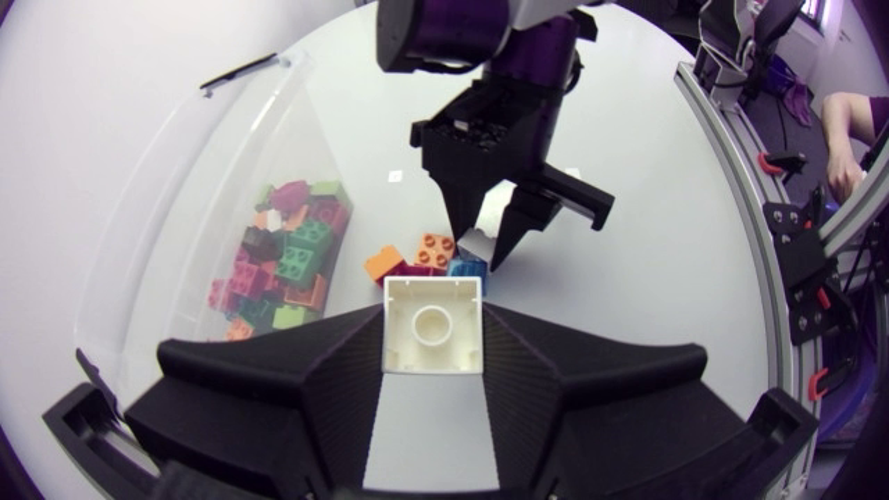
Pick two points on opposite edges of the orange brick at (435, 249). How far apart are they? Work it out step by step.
True span ≈ 3.0 cm
Endpoints: (431, 267), (439, 234)
Span in pixels = sqrt((439 - 431)^2 + (267 - 234)^2) = 34 px
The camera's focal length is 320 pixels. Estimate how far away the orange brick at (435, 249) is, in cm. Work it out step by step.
Depth = focal length * true span / span in pixels = 320 * 3.0 / 34 = 28.2 cm
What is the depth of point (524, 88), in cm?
16.1
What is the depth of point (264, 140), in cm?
16.6
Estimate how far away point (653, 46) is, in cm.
41.8
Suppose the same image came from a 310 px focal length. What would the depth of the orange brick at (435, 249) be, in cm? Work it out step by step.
Depth = focal length * true span / span in pixels = 310 * 3.0 / 34 = 27.4 cm
